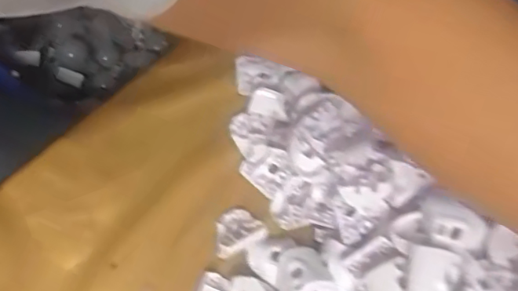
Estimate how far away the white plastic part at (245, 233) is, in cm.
34.6
